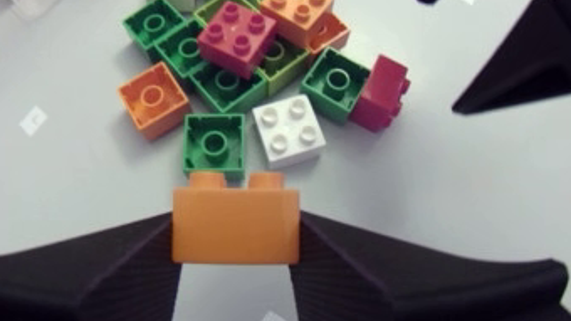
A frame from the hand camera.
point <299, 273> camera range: 95mm
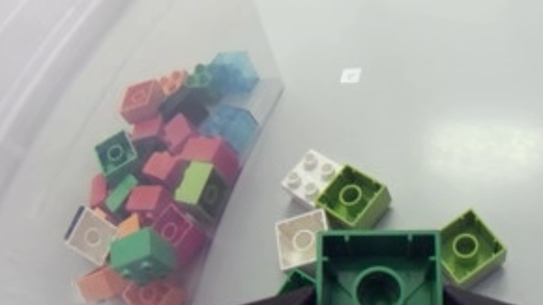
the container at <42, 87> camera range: 156mm
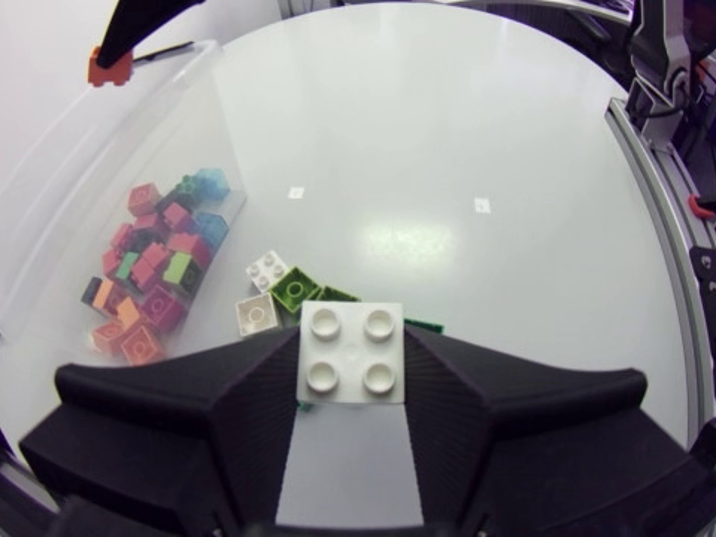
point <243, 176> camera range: 381mm
